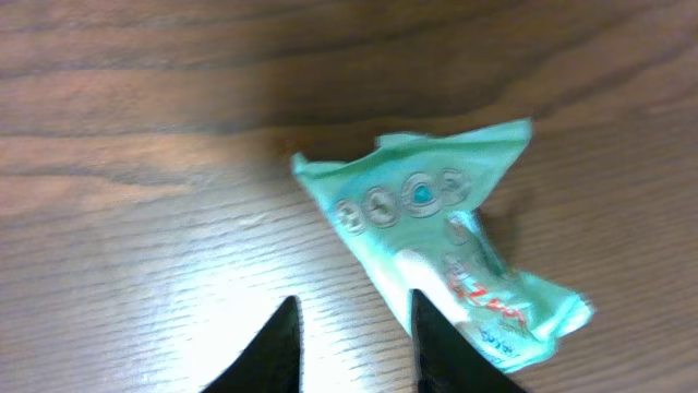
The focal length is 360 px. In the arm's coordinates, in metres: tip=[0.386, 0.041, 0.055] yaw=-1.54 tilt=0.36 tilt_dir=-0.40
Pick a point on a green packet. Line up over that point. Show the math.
Green packet: pixel (430, 169)
Where the gripper would land: (323, 258)
Offset right in the picture: about 0.043 m
Offset up in the picture: about 0.040 m
Picture right, in the arm's axes = (cos(yaw), sin(yaw)) = (cos(-1.54), sin(-1.54)) = (0.031, -1.000)
Picture up, in the arm's axes = (-sin(yaw), cos(yaw)) = (1.000, 0.031)
Move = offset right * picture right + offset up * picture up = 0.043 * (0.031, -1.000) + 0.040 * (1.000, 0.031) = (0.041, -0.042) m
Goal = tip + move = (0.386, 0.041) + (0.041, -0.042) = (0.427, -0.001) m
Distance to move = sqrt(0.041^2 + (-0.042)^2) = 0.059 m
Lined up before moving (within 0.02 m)? 0.059 >= 0.02, so no
